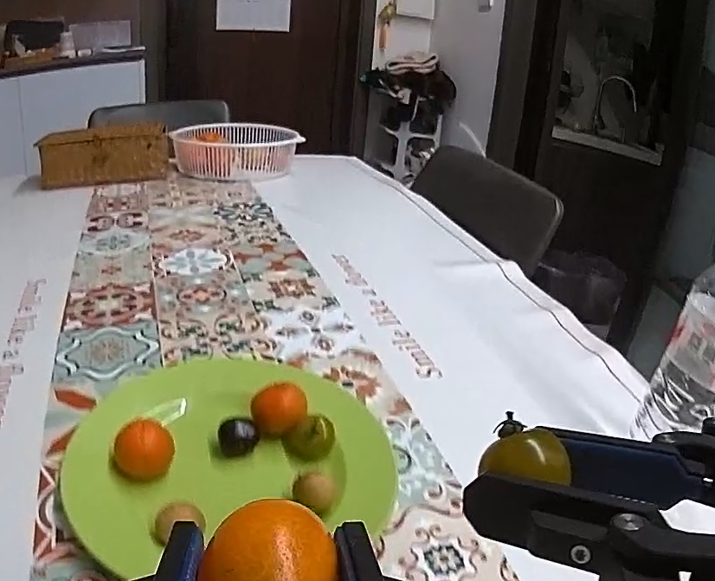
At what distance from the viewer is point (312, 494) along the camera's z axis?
297mm

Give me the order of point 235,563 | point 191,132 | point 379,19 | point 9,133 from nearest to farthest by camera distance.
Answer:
point 235,563
point 191,132
point 9,133
point 379,19

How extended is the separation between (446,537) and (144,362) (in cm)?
28.9

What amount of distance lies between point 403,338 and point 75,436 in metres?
0.320

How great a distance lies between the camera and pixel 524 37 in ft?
5.808

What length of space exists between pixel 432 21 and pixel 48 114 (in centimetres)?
166.6

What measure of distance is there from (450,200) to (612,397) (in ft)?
1.708

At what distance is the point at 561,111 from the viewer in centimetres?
229.0

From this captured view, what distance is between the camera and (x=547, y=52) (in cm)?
180.5

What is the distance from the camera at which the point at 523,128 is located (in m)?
1.957

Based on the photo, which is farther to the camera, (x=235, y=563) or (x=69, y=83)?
(x=69, y=83)

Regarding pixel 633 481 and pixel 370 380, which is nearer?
pixel 633 481

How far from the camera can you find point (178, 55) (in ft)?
6.886

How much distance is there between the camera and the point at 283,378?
0.404m

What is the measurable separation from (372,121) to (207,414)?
217.8 cm

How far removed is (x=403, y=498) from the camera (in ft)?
1.098

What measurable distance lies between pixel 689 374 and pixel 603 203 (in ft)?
7.303

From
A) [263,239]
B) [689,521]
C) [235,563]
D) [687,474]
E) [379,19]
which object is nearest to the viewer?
[235,563]

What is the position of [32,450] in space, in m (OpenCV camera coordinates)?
(-0.232, 0.108, 0.317)

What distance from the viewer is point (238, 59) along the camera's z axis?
2.206 meters

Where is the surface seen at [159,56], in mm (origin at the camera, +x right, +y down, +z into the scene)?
(-768, -1021, 1984)

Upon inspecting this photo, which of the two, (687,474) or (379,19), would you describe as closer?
(687,474)

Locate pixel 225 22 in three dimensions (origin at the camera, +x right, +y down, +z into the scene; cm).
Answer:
(-51.9, -121.9, 210.9)
